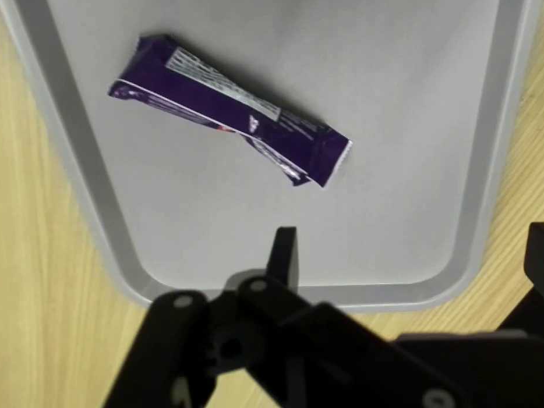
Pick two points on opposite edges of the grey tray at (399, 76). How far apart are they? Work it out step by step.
Real size: about 30.3 cm
Edges: (58, 151), (507, 151)
Size in pixels = 507 - 58 = 449 px
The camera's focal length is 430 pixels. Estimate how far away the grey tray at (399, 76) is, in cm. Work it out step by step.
Depth = focal length * real size / size in pixels = 430 * 30.3 / 449 = 29.0 cm
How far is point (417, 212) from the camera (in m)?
0.338
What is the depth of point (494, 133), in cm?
28.9
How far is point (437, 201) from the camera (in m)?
0.333
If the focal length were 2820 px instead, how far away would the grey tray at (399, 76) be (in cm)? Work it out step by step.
Depth = focal length * real size / size in pixels = 2820 * 30.3 / 449 = 190.3 cm
